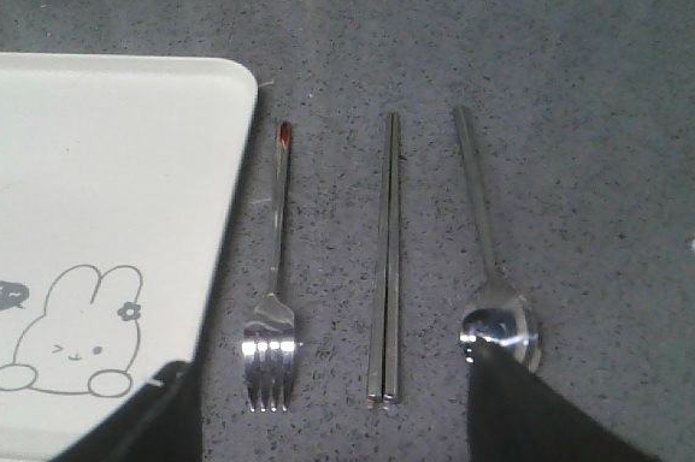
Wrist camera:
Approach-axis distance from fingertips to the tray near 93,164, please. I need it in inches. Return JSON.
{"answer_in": 10.0}
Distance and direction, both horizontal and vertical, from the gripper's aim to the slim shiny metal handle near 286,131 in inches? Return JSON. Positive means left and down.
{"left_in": 1.2, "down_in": -0.1}
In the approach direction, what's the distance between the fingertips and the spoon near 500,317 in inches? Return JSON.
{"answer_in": 6.2}
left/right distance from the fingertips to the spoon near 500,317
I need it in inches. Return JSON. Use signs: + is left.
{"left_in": -3.1}
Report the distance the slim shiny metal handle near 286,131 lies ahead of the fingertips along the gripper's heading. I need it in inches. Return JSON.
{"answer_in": 10.5}
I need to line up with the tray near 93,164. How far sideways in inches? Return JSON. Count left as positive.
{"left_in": 5.7}
